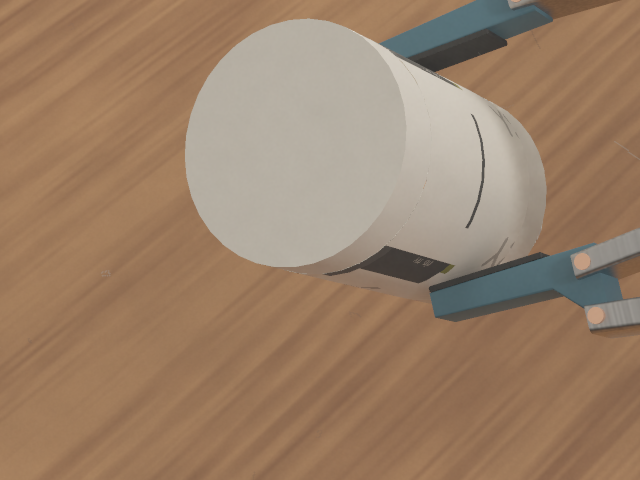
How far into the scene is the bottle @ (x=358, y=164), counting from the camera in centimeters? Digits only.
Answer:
44.3
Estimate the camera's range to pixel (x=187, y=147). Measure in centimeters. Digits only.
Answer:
46.7
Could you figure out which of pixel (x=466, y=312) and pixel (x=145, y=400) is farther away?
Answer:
pixel (x=145, y=400)
